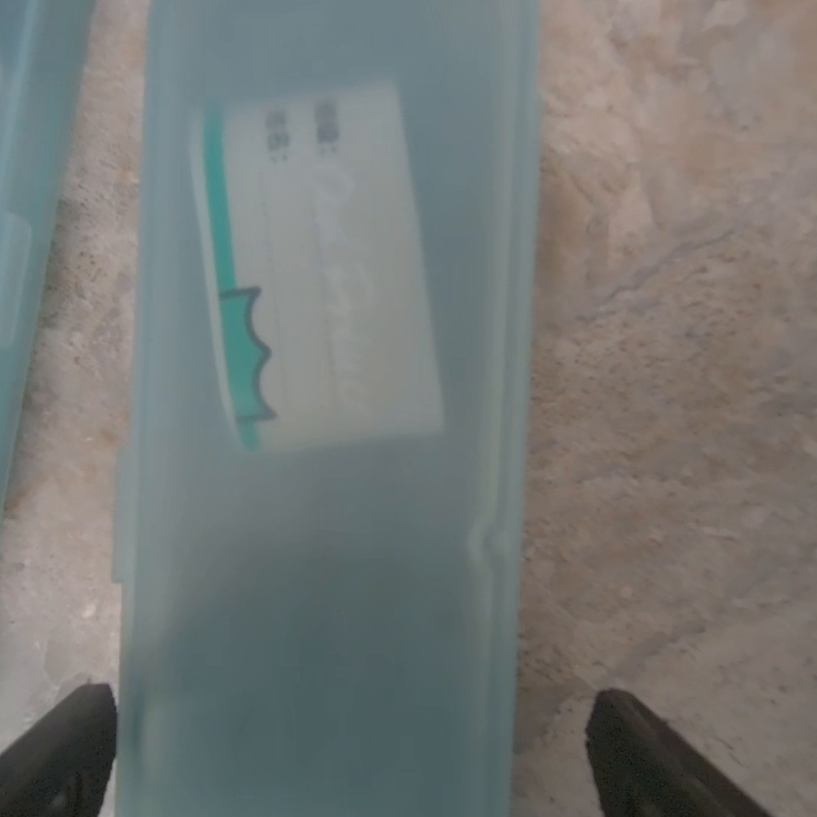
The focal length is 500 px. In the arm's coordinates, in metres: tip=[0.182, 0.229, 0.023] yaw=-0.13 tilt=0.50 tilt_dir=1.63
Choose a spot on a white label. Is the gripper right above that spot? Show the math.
White label: at (265, 156)
Where the gripper would land: (363, 665)
Offset right in the image ≈ -0.019 m
Offset up in the image ≈ 0.099 m
Image right, in the arm's axes = (cos(yaw), sin(yaw)) = (cos(-0.13), sin(-0.13)) = (0.992, -0.130)
Image up, in the arm's axes = (-sin(yaw), cos(yaw)) = (0.130, 0.992)
Move = offset right × image right + offset up × image up = -0.019 × (0.992, -0.130) + 0.099 × (0.130, 0.992) = (-0.006, 0.101) m
Goal = tip + move = (0.182, 0.229) + (-0.006, 0.101) = (0.176, 0.330) m
Length of the move = √((-0.006)² + 0.101²) = 0.101 m
Lined up (within 0.02 m)? 0.101 ≥ 0.02, so no
